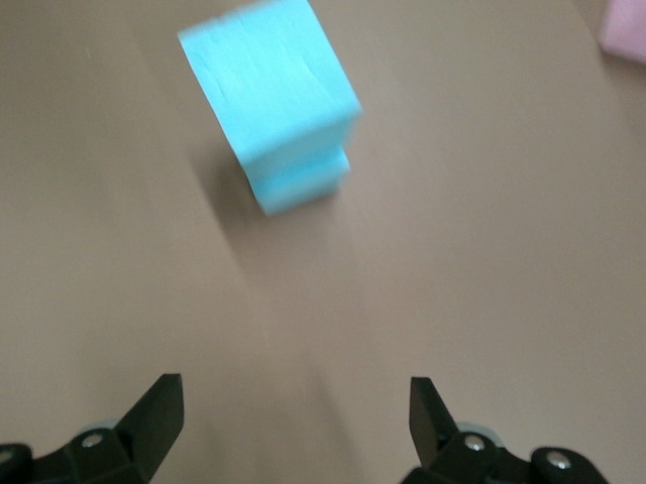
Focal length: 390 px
[request] Judging from the image, how far is the surface at (169, 185) from the surface at (348, 229)?
(a) 137 mm
(b) 73 mm
[reply] (a) 137 mm
[request] What's the distance to the surface at (459, 17) from the camera position?
(a) 955 mm
(b) 540 mm
(c) 305 mm
[reply] (c) 305 mm
[request] Depth reading at the surface at (169, 185)?
(a) 287 mm
(b) 598 mm
(c) 1244 mm
[reply] (a) 287 mm
[request] am i right that the surface at (464, 441) is further from camera than the surface at (188, 28)
(a) No
(b) Yes
[reply] (a) No
[request] how far away is the surface at (348, 229) from the camera in this shot
(a) 296 mm
(b) 181 mm
(c) 110 mm
(d) 67 mm
[reply] (a) 296 mm
[request] Give the 3D distance separating the surface at (188, 28) and the surface at (464, 441).
(a) 316 mm
(b) 144 mm
(c) 30 mm
(d) 66 mm
[reply] (a) 316 mm
[request] The surface at (584, 187) from the surface at (459, 17), distance?
(a) 168 mm
(b) 111 mm
[reply] (a) 168 mm
[request] Guess how far the surface at (584, 187) is from the lens.
(a) 553 mm
(b) 310 mm
[reply] (b) 310 mm
